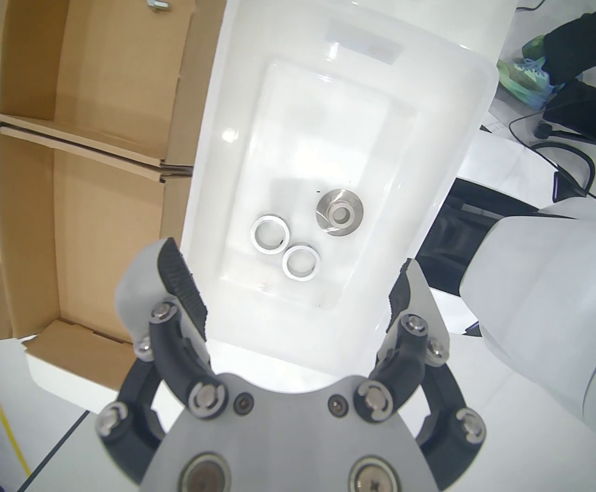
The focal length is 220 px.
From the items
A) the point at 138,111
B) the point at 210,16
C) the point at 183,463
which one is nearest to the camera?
the point at 183,463

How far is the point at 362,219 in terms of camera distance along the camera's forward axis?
10.76 inches

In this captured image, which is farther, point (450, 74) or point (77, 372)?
point (77, 372)

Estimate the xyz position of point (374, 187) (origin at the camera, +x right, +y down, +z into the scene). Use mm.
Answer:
(99, -72, 261)

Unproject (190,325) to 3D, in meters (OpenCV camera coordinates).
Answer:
(-0.035, 0.027, 0.077)

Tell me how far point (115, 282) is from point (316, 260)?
30.1 cm

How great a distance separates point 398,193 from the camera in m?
0.261

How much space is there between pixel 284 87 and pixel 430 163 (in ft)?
0.601

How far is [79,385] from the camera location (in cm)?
41.3

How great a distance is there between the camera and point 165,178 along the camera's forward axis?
0.209 meters

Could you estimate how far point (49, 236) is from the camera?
304mm

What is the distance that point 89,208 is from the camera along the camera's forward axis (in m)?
0.292

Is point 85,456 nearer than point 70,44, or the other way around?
point 70,44

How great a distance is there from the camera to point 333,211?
0.266 meters

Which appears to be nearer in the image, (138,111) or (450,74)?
(450,74)

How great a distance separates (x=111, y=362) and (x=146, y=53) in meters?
0.421

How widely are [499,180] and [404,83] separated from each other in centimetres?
57.1

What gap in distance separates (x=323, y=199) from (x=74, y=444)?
251.6cm

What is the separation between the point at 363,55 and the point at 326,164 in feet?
0.378

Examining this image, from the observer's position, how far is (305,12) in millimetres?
212

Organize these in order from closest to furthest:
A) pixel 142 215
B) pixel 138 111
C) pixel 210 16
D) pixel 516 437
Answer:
1. pixel 210 16
2. pixel 138 111
3. pixel 142 215
4. pixel 516 437

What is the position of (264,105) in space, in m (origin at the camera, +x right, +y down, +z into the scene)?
(-0.029, -0.158, 0.242)

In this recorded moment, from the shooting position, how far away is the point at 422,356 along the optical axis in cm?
7.3
